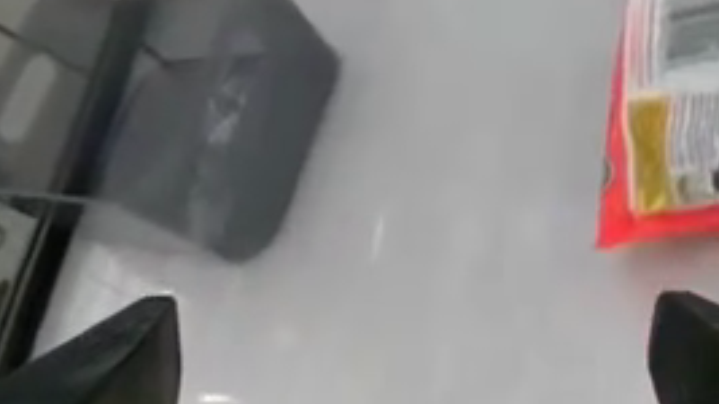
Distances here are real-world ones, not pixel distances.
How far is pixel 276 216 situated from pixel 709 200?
207 mm

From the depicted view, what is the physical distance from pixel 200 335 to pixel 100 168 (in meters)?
0.170

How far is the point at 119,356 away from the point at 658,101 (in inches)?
9.55

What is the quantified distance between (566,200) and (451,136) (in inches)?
2.75

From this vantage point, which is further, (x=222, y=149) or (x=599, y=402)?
(x=222, y=149)

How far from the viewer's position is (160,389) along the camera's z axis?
0.096m

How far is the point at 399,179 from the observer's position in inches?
15.35

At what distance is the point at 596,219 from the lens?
1.050 ft

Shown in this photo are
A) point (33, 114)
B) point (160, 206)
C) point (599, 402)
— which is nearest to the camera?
point (599, 402)

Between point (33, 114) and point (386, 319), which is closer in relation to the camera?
point (386, 319)

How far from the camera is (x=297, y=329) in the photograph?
1.263 feet

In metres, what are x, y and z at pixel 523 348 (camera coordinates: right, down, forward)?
(0.058, 0.052, 0.313)

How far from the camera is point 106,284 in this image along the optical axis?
1.606ft

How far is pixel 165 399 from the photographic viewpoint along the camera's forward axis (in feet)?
0.321

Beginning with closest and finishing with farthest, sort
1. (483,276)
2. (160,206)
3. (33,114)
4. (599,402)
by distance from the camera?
(599,402) < (483,276) < (160,206) < (33,114)

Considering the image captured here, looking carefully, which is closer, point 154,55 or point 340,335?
point 340,335

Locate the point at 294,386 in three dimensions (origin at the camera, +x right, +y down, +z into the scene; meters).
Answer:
(-0.028, 0.078, 0.370)

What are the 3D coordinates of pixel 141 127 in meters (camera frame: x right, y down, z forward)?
(-0.135, -0.046, 0.535)

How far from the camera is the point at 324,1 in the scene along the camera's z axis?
48.6 cm

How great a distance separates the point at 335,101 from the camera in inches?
17.36

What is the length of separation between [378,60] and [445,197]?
100 millimetres

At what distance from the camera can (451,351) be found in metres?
0.333

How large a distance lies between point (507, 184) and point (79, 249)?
0.286m
